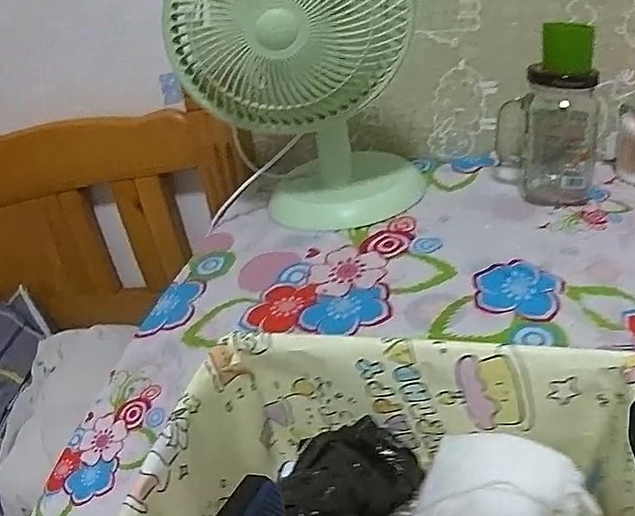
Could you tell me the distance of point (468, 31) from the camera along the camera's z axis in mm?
592

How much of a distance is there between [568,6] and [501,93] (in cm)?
13.9

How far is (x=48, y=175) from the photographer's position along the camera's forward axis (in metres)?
0.80

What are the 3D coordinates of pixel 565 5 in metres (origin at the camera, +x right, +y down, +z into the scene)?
(0.266, -0.308, 0.542)

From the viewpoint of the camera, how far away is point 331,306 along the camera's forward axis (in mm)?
441

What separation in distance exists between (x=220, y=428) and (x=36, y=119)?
0.76m

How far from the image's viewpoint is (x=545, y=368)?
0.691 feet

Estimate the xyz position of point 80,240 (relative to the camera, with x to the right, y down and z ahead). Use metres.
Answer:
(-0.405, -0.041, 0.858)

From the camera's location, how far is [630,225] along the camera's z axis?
0.47 meters

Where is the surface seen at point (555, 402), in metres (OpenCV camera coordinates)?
(0.103, 0.063, 0.215)

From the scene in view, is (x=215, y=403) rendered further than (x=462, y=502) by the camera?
Yes

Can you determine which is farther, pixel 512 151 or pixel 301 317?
pixel 512 151

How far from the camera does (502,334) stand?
370 millimetres

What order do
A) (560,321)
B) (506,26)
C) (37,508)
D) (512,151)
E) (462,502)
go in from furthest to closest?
1. (512,151)
2. (506,26)
3. (560,321)
4. (37,508)
5. (462,502)

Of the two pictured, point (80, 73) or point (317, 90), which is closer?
point (317, 90)

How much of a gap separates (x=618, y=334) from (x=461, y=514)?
0.23 metres

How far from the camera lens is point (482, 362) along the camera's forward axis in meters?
0.22

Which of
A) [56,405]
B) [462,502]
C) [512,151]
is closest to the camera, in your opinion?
[462,502]

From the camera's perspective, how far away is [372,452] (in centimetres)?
22.8

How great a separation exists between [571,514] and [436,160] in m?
0.55

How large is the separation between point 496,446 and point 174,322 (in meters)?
0.33

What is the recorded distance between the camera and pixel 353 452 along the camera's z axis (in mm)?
226

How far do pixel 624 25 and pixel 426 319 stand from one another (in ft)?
1.46
